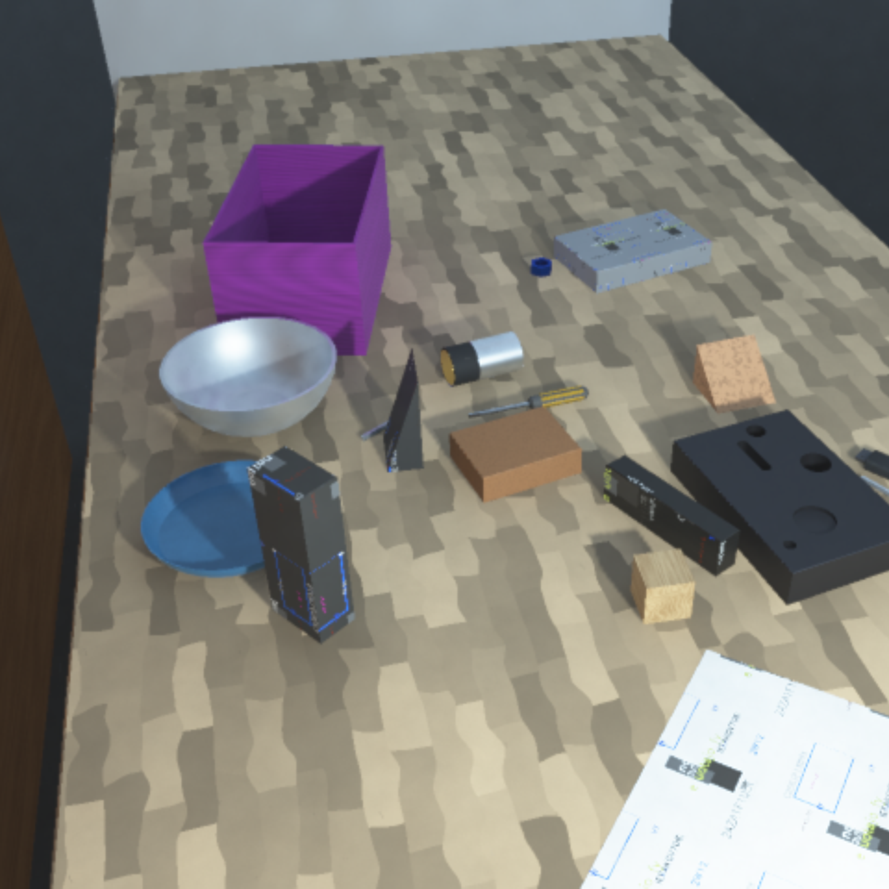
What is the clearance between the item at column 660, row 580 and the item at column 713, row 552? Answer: 2.4 cm
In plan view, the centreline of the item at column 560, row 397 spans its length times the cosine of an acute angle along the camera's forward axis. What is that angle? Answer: 75 degrees
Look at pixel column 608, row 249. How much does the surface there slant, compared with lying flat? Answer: 0 degrees
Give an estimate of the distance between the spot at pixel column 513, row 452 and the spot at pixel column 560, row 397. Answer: 10.0 cm
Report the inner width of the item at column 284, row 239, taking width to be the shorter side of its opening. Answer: 11.8 cm
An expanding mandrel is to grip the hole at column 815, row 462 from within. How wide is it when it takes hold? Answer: 2.2 cm
